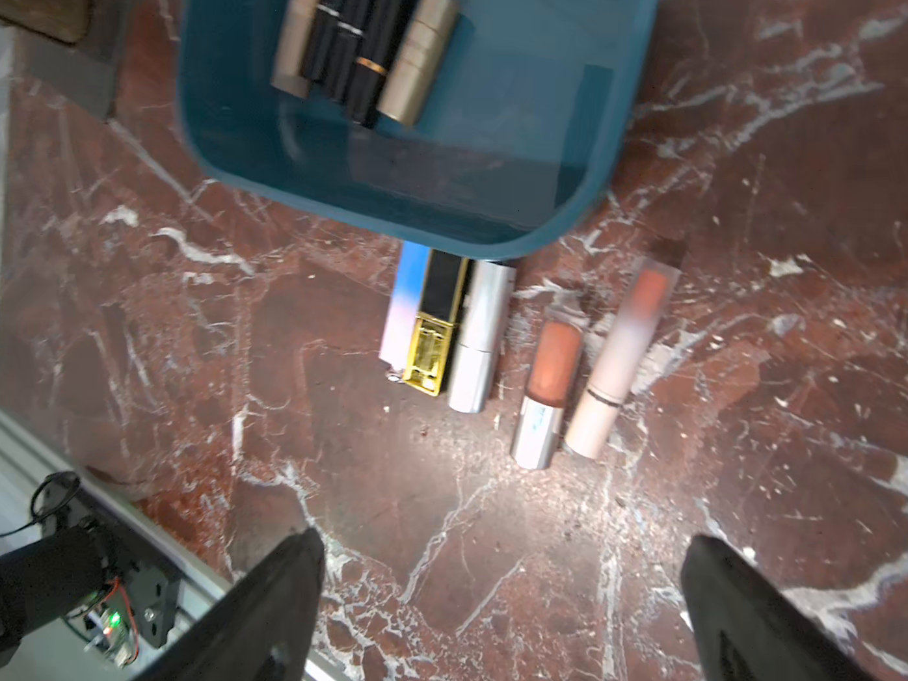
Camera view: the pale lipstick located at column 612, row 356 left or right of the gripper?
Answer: right
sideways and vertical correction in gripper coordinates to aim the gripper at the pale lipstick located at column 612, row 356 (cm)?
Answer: 5.1 cm to the right and 2.3 cm down
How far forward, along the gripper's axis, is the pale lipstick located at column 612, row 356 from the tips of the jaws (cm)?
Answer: around 10.9 cm
